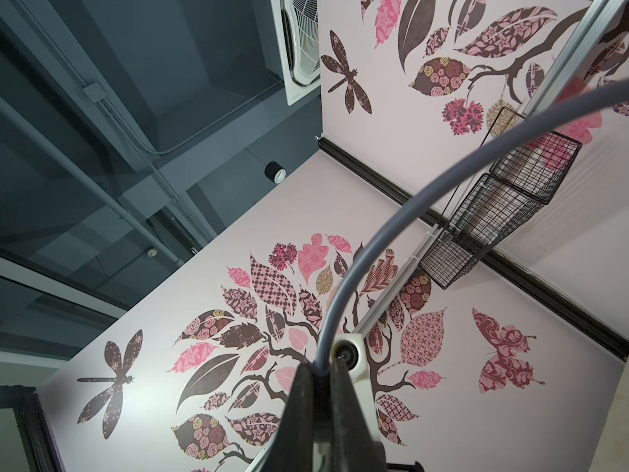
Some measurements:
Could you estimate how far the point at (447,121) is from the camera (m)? Approximately 0.578 m
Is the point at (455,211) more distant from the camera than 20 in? Yes
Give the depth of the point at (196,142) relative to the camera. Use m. Approximately 2.257 m
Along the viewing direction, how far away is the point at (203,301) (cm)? Approximately 74.2 cm
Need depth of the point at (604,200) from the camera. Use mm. Approximately 458 mm
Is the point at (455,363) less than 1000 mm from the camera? Yes
